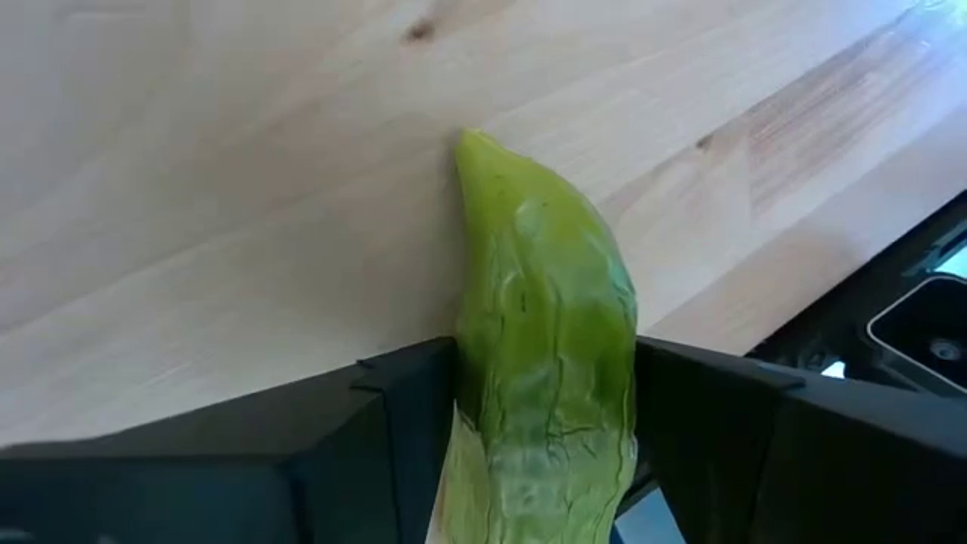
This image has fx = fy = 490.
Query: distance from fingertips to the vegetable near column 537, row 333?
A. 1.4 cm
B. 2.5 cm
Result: B
